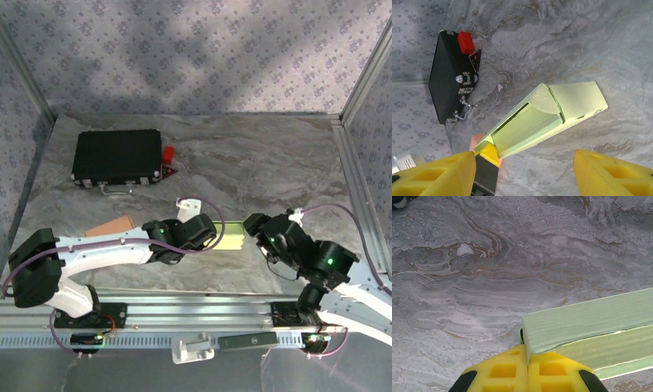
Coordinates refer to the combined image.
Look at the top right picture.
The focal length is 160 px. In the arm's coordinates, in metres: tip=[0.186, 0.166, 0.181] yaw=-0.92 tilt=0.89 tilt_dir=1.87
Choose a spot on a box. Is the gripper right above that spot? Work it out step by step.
Box: at (555, 110)
Spot straight below the gripper: (625, 109)
Gap right in the image ≈ -0.028 m
Gap up in the image ≈ 0.013 m
Image right, in the arm's axes = (cos(yaw), sin(yaw)) = (cos(-0.92), sin(-0.92)) = (0.606, -0.796)
Image up, in the arm's axes = (-sin(yaw), cos(yaw)) = (0.796, 0.606)
Move = gap right × image right + gap up × image up = -0.028 × (0.606, -0.796) + 0.013 × (0.796, 0.606) = (-0.007, 0.030) m
New position = tip + move = (0.186, 0.166) + (-0.007, 0.030) = (0.179, 0.196) m
Distance to move = √((-0.007)² + 0.030²) = 0.031 m
Lined up (within 0.02 m)? 0.031 ≥ 0.02, so no
